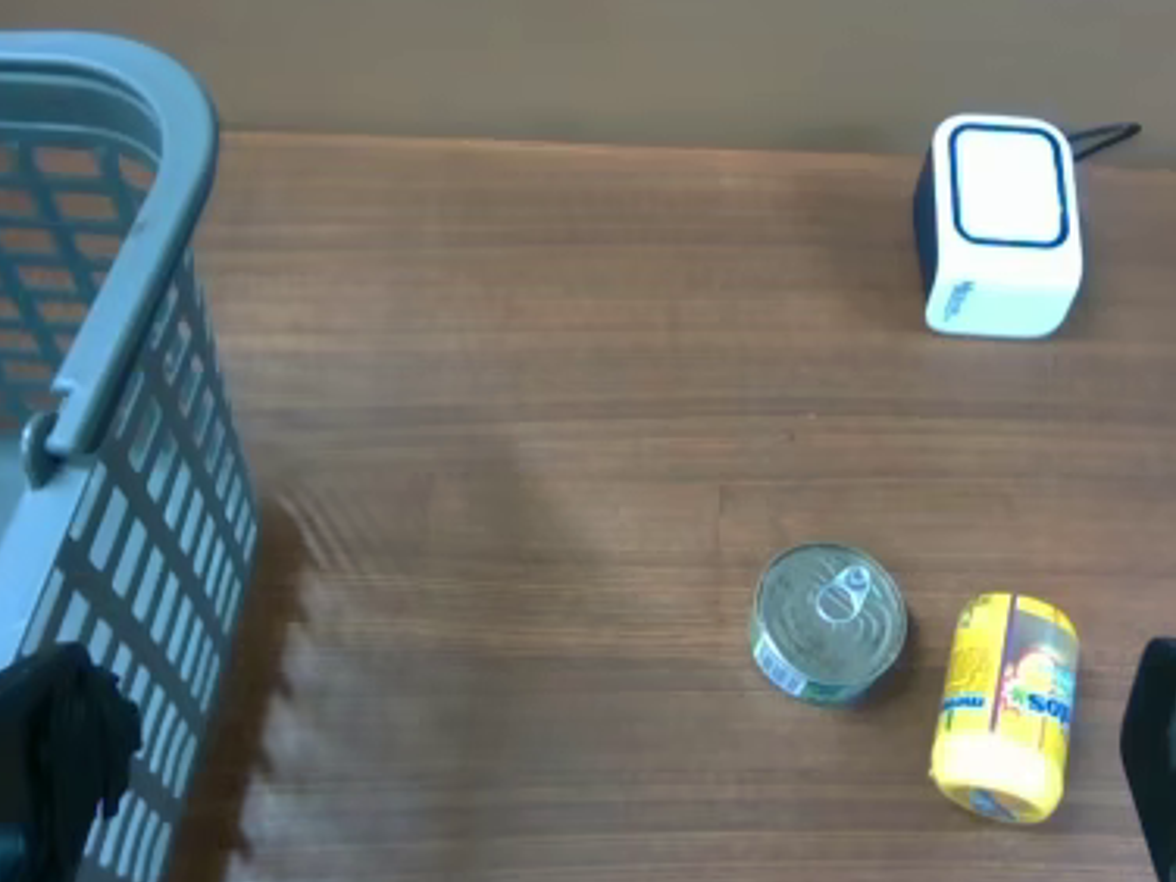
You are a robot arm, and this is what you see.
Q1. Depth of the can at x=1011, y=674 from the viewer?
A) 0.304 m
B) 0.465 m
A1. B

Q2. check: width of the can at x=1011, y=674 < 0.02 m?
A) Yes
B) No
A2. B

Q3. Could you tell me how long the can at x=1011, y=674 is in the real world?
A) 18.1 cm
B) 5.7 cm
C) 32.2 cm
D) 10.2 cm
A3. D

